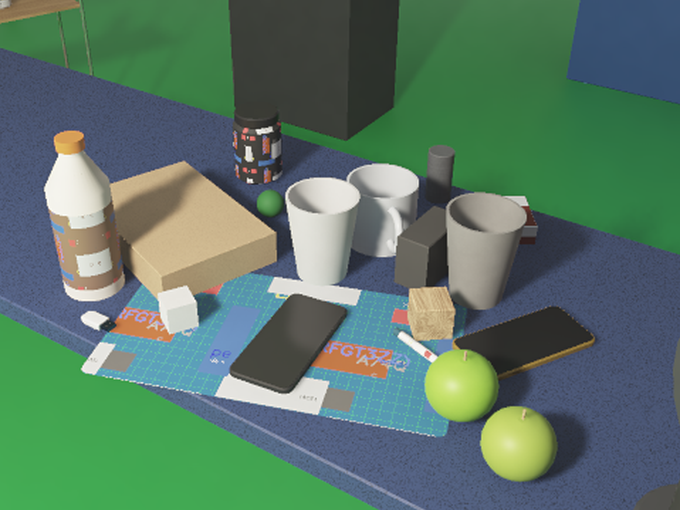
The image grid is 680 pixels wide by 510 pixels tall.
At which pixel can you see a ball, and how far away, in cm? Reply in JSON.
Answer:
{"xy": [270, 203], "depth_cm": 107.8}

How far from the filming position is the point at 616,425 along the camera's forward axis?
803 mm

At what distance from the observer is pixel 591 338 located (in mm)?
894

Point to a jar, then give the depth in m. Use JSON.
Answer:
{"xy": [257, 142], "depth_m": 1.130}

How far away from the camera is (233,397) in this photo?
0.824m

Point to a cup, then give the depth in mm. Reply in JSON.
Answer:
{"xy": [481, 252], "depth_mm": 890}

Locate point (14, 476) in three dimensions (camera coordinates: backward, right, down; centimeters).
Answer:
(-155.6, -60.5, 41.2)

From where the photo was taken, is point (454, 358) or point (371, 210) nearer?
point (454, 358)

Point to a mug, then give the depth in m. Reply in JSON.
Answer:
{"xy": [382, 212], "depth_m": 0.994}

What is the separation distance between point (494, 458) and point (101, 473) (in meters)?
1.050

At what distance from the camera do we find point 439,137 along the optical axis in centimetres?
275.2

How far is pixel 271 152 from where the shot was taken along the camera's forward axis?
1.147 m

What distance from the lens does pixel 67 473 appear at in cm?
156.4

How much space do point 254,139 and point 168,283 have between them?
28.4 cm

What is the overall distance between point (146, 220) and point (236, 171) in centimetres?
20.5

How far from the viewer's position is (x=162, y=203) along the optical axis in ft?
3.419

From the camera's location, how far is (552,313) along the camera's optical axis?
0.929m

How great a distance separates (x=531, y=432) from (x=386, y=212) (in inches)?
14.22

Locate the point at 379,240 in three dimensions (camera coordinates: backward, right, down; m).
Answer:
(-1.017, 0.048, -0.017)
